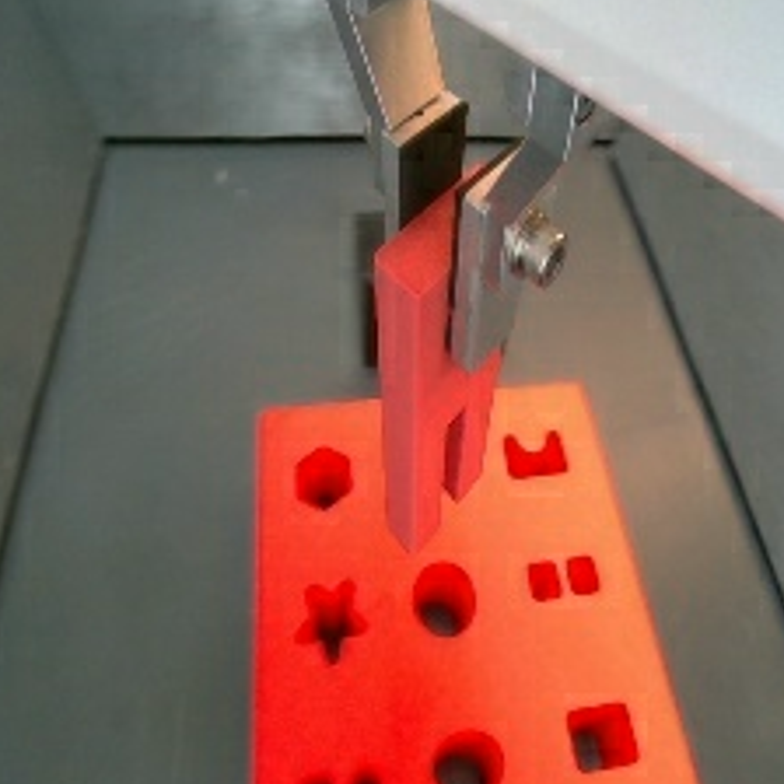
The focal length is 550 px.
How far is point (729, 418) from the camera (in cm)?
44.8
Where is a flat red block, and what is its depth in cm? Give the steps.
Location: (505, 719)
Opposite edges: (257, 621), (652, 621)
Apparent size = 652 - 257 = 395 px
Real size ≈ 23.0 cm
Distance from the camera = focal length * real size / apparent size = 550 * 23.0 / 395 = 32.0 cm
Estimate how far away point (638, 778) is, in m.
0.285
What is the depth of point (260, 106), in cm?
56.2
